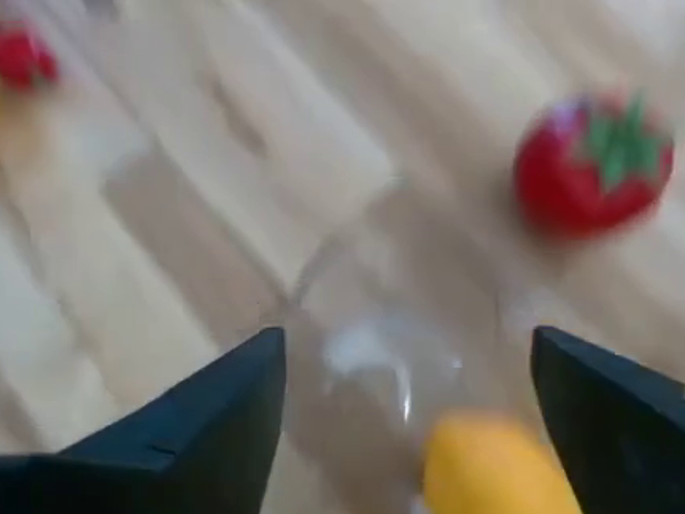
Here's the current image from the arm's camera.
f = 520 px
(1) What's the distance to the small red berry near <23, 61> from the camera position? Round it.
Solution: Approximately 27 centimeters
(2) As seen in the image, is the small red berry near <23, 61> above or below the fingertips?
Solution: Above
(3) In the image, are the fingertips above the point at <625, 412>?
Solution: Yes
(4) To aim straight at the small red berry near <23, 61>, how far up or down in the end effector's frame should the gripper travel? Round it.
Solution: Up: 6 centimeters
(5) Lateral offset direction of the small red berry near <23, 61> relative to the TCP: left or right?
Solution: Left
